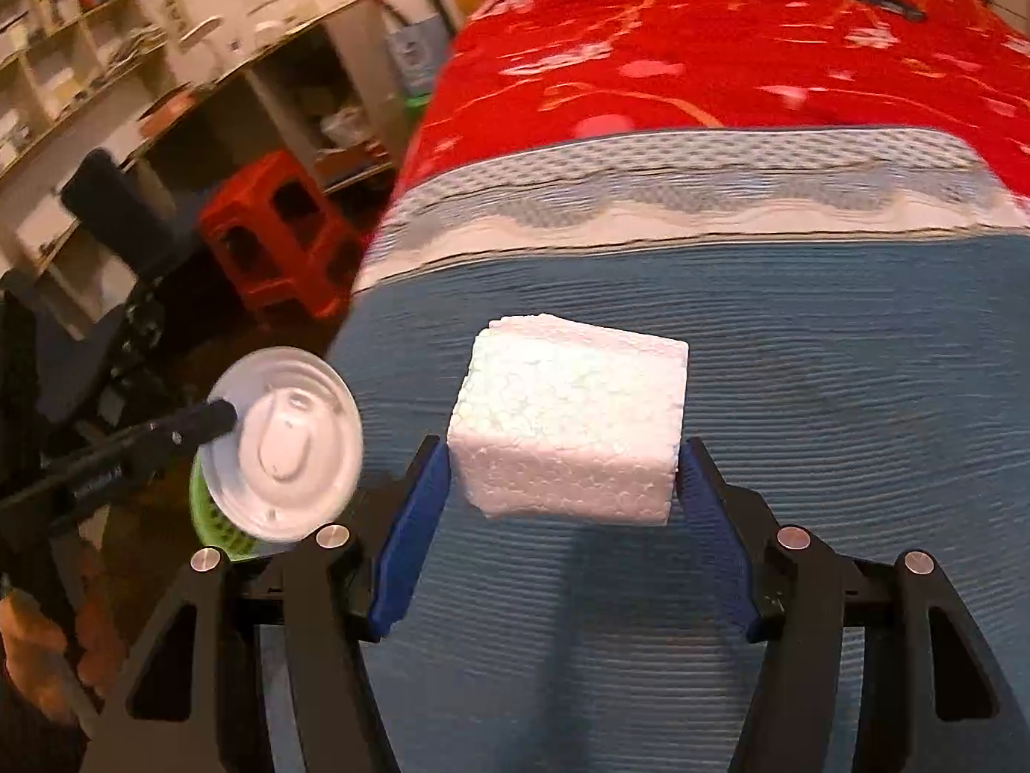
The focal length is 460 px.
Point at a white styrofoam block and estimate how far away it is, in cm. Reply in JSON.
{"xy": [572, 426], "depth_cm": 11.6}
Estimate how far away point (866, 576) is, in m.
0.062
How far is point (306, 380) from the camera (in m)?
0.205
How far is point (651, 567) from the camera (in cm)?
18.2
